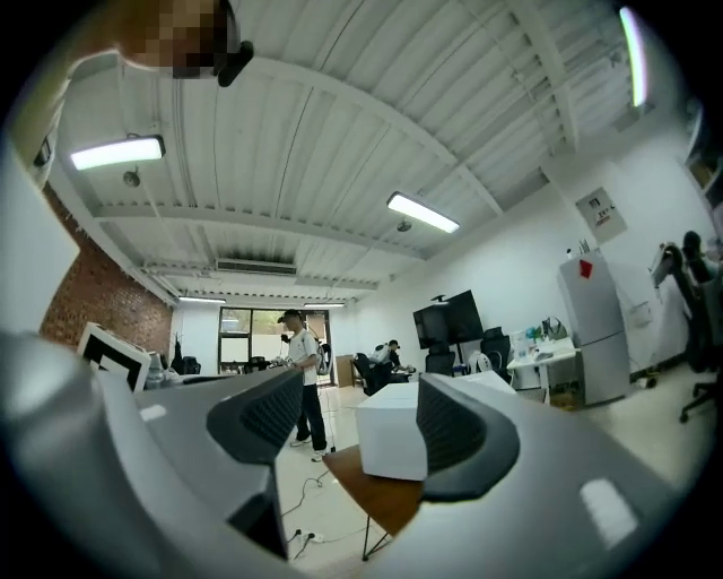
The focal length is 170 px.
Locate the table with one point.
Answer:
[377, 492]

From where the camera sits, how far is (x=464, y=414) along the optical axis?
4.9cm

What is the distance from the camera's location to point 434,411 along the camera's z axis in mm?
66

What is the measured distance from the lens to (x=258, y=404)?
49mm

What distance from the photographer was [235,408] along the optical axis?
0.041 metres

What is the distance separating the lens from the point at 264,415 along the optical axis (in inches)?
2.03

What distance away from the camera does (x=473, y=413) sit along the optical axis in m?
0.046

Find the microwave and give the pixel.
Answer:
(388,442)
